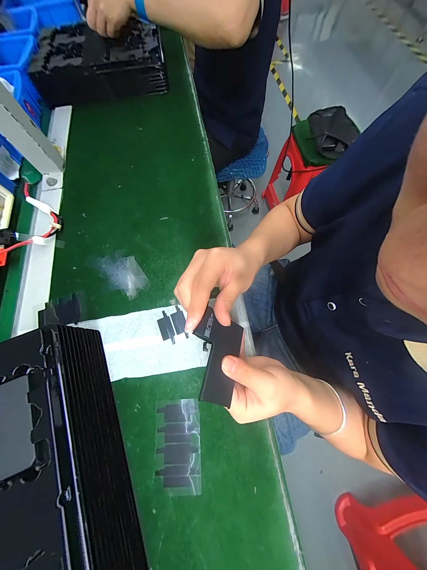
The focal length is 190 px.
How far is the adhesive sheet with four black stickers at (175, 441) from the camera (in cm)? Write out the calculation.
Endpoints: (176, 399), (178, 495)
Real span ≈ 11.7 cm
Span in the image = √((178 - 176)² + (495 - 399)²) = 96 px
Depth = focal length × real span / span in the image = 190 × 11.7 / 96 = 23.2 cm
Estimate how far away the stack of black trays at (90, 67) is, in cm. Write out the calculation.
Endpoints: (27, 72), (164, 51)
Real span ≈ 33.2 cm
Span in the image = √((164 - 27)² + (72 - 51)²) = 139 px
Depth = focal length × real span / span in the image = 190 × 33.2 / 139 = 45.4 cm
